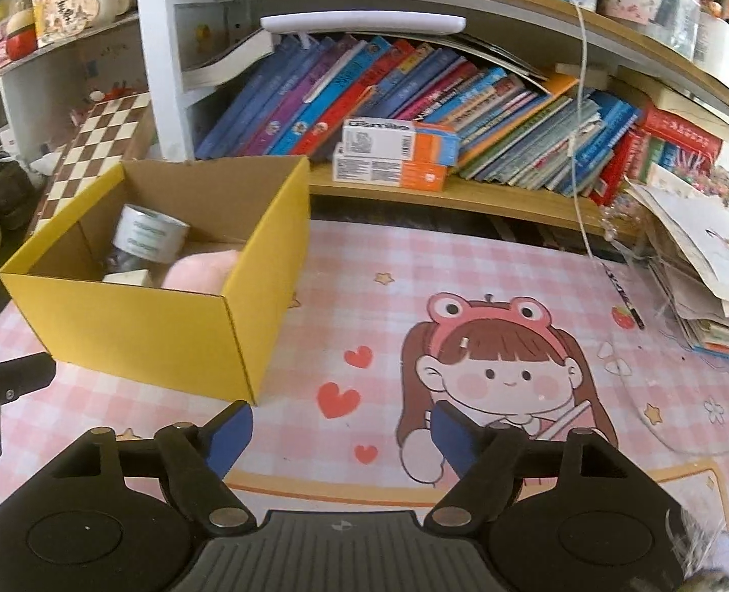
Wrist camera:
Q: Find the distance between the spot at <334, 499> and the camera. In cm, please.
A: The depth is 23.3 centimeters.
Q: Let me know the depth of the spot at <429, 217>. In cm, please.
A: That's 53.2 centimeters.
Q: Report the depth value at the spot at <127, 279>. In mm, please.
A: About 320 millimeters.
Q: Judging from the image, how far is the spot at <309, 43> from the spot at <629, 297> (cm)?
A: Approximately 52.2 centimeters.
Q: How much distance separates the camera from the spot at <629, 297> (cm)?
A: It's 42.0 centimeters away.
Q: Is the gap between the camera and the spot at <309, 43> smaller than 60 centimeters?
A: yes
